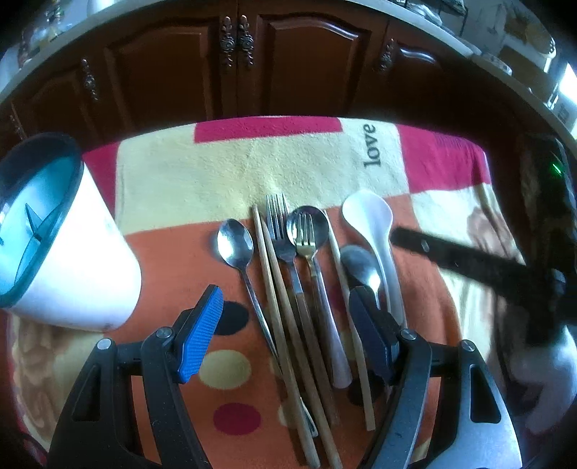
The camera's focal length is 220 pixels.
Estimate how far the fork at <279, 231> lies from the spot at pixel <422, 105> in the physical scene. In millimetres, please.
My estimate is 801 millimetres.
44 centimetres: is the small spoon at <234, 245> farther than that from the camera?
no
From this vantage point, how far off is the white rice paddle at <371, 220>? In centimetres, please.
22.1 centimetres from the camera.
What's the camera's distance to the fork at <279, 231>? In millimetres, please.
It's roughly 204 millimetres from the lens.
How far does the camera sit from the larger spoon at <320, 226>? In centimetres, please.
It's roughly 20.3 centimetres from the lens.
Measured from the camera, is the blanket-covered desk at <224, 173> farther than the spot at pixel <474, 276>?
yes
